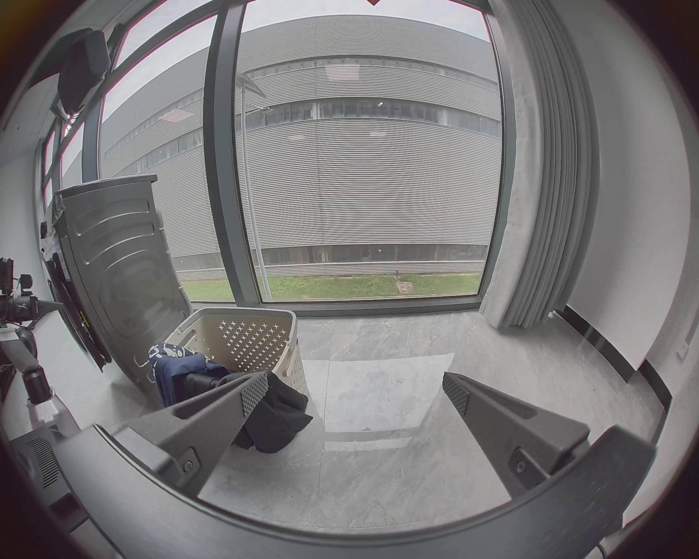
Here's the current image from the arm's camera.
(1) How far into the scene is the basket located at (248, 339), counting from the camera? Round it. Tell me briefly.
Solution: In this image, the depth of the basket located at (248, 339) is roughly 59cm.
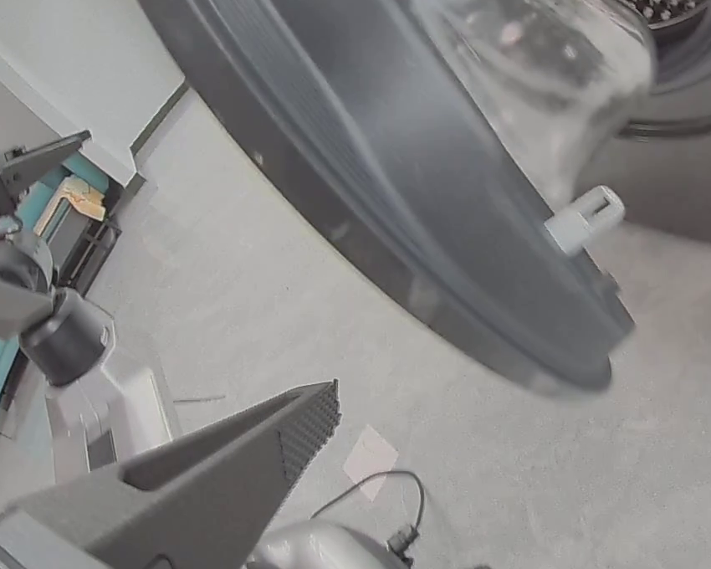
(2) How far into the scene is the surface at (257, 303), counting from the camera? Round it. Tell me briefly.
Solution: In this image, the depth of the surface at (257, 303) is roughly 122cm.
